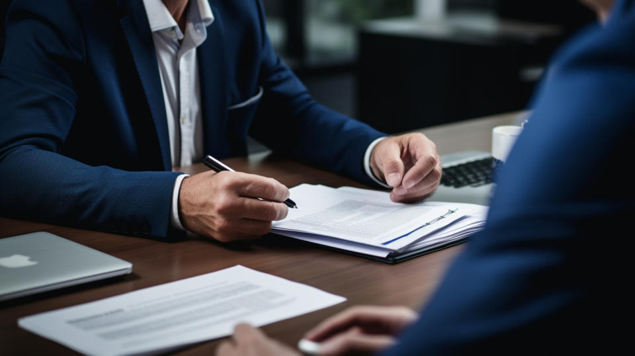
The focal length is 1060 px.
depth from camera for the paper on desk at 176,313
Answer in metres.
Answer:
1.03 m
The paper on desk at 176,313 — how long is it in metres?
Answer:
0.31 m
Is it the shirt cuff at 176,203 or the silver laptop at 465,178 that's farther from the camera?
Answer:
the silver laptop
Camera-to-pile of documents at 377,222 range in metres?
Answer:
1.26 m
